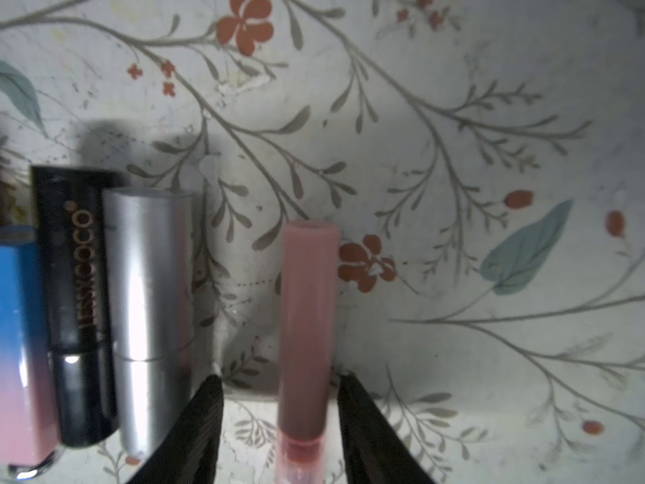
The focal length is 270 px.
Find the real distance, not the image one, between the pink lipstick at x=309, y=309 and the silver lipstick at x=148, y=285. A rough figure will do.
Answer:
About 0.05 m
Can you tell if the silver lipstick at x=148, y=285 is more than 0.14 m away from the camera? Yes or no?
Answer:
No
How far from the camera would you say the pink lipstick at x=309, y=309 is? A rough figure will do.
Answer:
About 0.08 m
